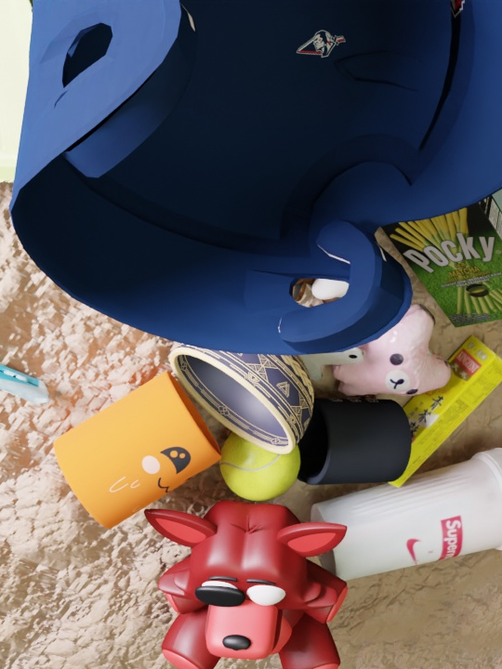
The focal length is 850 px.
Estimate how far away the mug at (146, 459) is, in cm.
64.7
